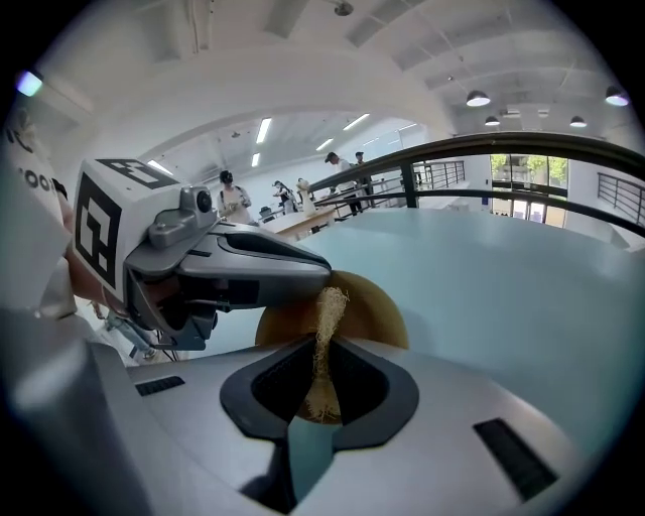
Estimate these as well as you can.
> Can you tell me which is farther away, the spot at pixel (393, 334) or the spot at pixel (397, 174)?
spot at pixel (397, 174)
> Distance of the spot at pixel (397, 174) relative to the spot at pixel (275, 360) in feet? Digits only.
14.3
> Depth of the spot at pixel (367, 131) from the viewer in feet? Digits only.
13.4
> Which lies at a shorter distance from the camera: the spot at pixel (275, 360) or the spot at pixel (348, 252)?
spot at pixel (275, 360)
